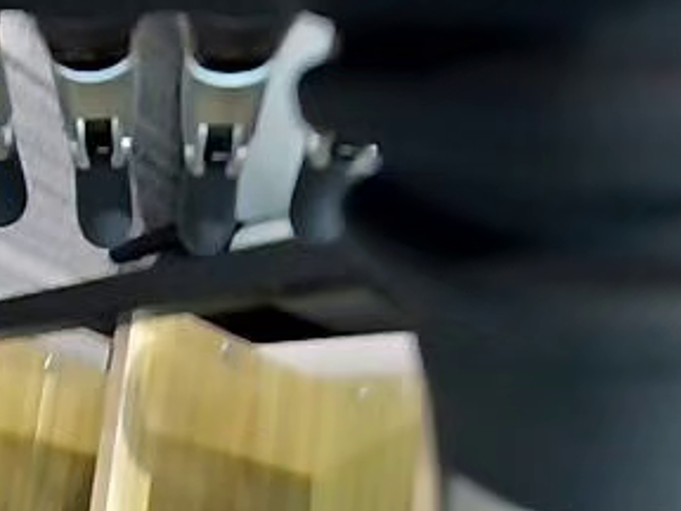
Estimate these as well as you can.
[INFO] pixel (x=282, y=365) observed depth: 51.3 centimeters.
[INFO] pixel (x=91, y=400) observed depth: 57.7 centimeters.
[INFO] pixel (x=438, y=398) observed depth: 7.7 centimeters.
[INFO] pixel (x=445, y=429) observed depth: 7.8 centimeters.
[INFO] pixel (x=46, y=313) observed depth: 41.0 centimeters.
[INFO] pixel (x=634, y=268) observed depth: 5.4 centimeters.
